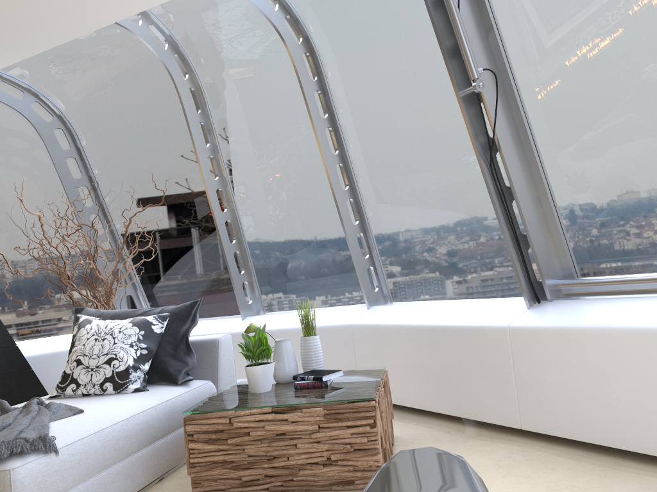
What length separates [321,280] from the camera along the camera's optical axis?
5.10m

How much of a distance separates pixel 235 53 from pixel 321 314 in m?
2.29

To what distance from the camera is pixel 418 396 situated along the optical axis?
385 cm

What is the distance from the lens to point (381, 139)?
4256mm

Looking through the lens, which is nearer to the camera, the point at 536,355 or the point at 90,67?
the point at 536,355

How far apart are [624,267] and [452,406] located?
51.7 inches

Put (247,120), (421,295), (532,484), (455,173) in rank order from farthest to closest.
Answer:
(247,120) > (421,295) > (455,173) > (532,484)

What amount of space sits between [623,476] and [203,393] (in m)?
2.39

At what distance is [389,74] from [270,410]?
244 centimetres

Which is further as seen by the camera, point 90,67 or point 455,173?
point 90,67

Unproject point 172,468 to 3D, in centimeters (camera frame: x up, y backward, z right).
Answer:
(-127, -325, -89)

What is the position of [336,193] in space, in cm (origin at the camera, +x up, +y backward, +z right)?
(42, -450, 6)

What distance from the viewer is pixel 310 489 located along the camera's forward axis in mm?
2703

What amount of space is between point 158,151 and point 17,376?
7.50 ft

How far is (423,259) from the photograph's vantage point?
4344 mm

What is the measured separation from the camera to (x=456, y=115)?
3626 mm

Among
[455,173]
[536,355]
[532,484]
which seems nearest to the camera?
[532,484]

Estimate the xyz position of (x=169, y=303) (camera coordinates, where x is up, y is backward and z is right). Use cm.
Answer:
(-60, -586, -163)

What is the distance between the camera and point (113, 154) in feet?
18.3

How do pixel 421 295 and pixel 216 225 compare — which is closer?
pixel 421 295

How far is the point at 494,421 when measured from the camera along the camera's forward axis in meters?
3.30

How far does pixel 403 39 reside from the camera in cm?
375

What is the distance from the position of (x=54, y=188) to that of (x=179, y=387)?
9.89 ft
